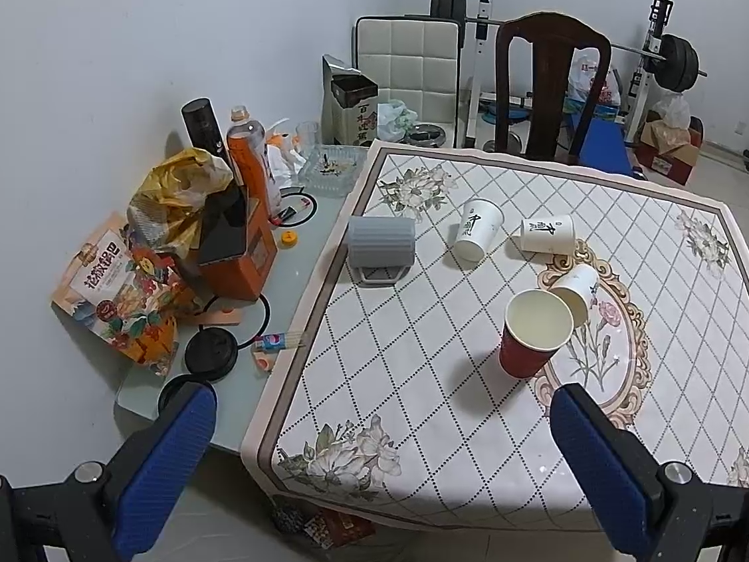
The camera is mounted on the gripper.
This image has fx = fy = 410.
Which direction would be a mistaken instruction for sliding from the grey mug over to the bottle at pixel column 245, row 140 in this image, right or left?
Right
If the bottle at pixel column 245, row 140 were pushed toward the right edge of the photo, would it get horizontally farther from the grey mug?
No
